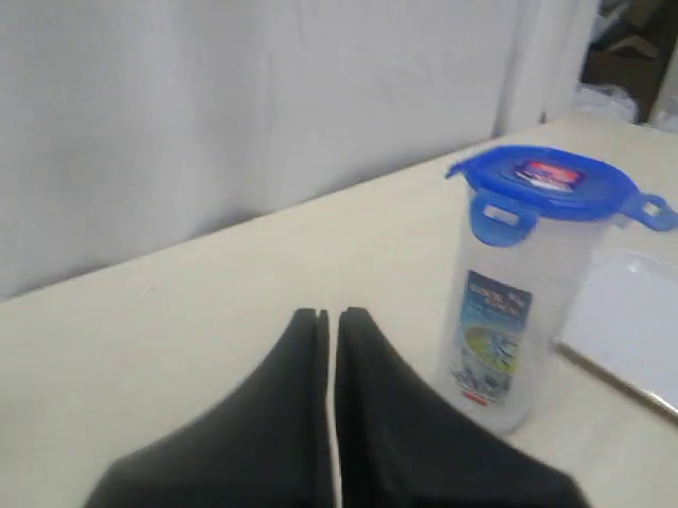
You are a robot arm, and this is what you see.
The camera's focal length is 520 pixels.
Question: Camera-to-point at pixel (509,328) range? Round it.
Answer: 12 inches

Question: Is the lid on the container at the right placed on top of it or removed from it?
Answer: Placed on top

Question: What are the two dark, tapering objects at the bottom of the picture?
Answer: Gripper fingers

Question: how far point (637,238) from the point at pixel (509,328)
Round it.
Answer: 15 inches

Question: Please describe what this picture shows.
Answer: A clear plastic container with a blue lid and a colourful label stands on a pale surface in front of a white panel, with dark gripper fingers visible in the foreground.

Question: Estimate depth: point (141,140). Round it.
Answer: 19 inches

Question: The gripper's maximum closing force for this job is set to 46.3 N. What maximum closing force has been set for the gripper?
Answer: The maximum closing force is set to 46.3 N.

